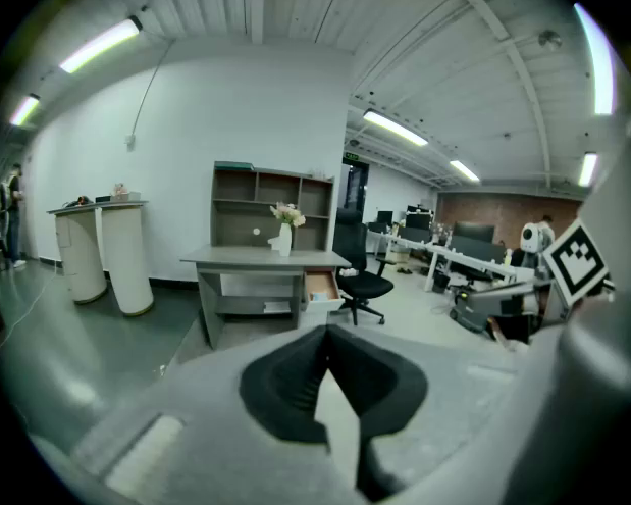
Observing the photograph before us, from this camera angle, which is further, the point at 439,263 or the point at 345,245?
the point at 439,263

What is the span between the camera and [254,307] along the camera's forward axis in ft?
3.603

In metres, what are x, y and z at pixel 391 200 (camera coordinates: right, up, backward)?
(2.271, 1.553, -4.154)

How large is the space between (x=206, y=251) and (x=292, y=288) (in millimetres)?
746

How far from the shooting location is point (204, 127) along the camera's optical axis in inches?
33.69

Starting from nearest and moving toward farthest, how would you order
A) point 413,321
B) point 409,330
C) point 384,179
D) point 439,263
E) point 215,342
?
point 215,342 < point 409,330 < point 413,321 < point 439,263 < point 384,179

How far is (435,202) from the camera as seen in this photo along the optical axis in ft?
14.953

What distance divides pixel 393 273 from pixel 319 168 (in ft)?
9.101

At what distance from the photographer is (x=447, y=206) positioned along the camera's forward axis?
13.693 feet

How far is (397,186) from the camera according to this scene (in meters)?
4.100

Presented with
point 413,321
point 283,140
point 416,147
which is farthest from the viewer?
point 416,147

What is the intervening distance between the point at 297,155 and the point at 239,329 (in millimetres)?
1526

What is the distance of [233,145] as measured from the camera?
3.162 feet

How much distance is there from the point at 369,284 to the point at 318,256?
0.617m

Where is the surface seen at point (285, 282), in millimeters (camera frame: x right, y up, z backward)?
(-257, -258, -1315)

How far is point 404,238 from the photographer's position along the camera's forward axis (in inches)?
110.31

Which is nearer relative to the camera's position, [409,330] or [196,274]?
[196,274]

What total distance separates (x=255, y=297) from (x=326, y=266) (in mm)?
657

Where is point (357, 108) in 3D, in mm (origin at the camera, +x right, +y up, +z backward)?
(595, 2110, -1706)

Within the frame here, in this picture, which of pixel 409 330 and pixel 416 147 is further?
pixel 416 147

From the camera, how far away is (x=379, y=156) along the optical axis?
351.5 cm

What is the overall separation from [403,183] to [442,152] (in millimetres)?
1867

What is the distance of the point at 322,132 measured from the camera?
1.096m
